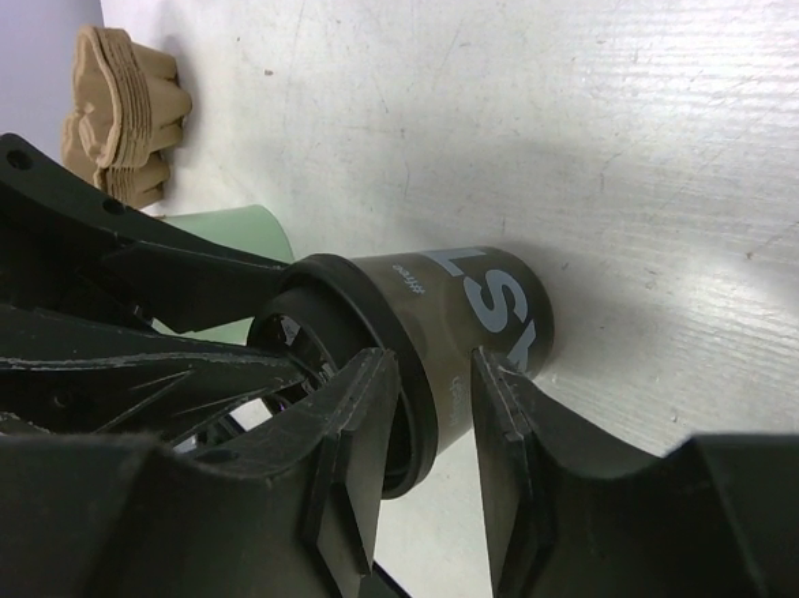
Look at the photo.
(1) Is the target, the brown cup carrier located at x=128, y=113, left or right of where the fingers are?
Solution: Left
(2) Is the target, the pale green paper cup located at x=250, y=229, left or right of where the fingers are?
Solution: Left
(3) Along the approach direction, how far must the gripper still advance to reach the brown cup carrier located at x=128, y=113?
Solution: 0.293 meters
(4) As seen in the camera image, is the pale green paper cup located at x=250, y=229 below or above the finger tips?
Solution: Above
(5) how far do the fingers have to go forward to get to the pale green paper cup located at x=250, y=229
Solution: 0.191 meters
